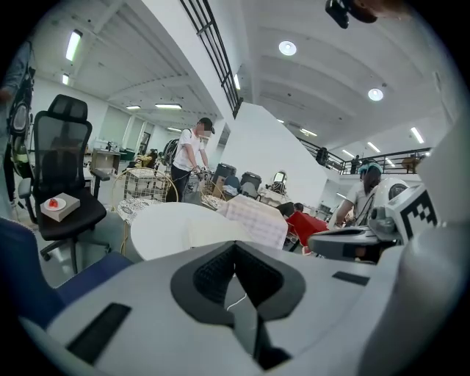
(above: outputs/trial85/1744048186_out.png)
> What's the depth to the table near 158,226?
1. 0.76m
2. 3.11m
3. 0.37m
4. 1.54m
3
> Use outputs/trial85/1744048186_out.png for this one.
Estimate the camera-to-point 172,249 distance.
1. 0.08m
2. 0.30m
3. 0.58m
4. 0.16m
2
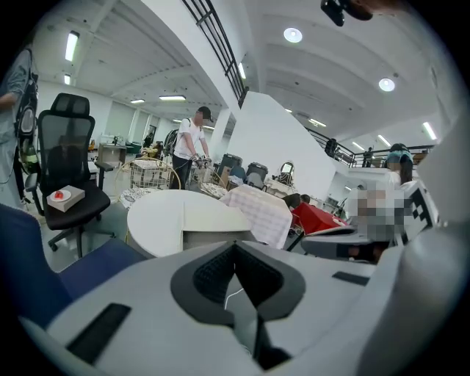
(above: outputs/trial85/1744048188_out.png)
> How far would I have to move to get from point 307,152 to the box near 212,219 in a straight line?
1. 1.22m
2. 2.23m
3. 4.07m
3
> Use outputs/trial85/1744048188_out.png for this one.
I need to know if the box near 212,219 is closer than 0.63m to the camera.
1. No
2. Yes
2
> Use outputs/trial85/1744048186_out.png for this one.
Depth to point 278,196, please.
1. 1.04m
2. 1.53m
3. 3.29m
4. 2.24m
3
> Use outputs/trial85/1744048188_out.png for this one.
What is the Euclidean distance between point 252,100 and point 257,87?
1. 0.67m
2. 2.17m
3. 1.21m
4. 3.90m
2
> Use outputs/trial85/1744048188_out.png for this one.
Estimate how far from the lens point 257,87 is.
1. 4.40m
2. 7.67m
1
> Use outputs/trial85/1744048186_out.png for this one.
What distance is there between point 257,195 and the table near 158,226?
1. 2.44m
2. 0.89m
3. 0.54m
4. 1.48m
1
